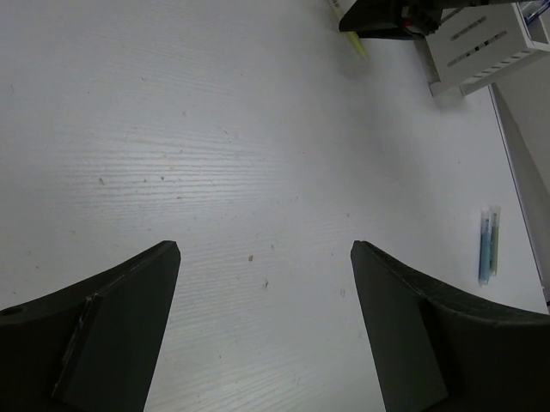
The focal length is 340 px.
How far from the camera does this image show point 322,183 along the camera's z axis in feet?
1.160

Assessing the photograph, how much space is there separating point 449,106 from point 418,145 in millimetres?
132

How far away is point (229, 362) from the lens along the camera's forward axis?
26.1cm

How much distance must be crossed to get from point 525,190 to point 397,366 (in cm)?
71.1

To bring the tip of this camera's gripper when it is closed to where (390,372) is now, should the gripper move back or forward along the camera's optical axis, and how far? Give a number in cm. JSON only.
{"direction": "back", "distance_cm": 5.0}

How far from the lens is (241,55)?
330 mm

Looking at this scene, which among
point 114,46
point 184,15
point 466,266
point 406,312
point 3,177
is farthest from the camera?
point 466,266

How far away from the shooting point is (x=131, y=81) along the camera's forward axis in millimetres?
265

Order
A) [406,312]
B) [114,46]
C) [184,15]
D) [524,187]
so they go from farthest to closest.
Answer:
[524,187]
[184,15]
[114,46]
[406,312]

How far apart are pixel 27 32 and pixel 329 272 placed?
12.19 inches

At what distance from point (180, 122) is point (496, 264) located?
0.510 metres

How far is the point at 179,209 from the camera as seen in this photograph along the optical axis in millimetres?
265

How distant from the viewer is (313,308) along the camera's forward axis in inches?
12.37

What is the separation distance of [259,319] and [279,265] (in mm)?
50

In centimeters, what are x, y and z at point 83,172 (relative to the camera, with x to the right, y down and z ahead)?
(-13.5, -2.7, 23.3)

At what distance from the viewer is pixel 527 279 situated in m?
0.567

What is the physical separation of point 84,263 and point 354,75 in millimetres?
365

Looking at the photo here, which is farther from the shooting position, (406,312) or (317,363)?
(317,363)

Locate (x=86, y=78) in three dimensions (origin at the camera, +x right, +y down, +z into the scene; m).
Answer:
(-0.142, -0.098, 0.247)

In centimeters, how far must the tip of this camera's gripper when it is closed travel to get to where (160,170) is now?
15.0

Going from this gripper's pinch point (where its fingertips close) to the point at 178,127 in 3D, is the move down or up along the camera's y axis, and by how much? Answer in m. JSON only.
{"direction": "up", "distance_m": 0.086}

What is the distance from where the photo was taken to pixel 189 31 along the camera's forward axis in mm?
304

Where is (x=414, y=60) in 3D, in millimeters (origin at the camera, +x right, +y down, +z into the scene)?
(210, -230, 510)

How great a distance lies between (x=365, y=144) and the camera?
405 mm

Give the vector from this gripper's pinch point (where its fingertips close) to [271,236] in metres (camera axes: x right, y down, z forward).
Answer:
(0.001, 0.007, 0.157)

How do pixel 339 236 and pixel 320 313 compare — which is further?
pixel 339 236

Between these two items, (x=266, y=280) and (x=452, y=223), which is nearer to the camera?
(x=266, y=280)
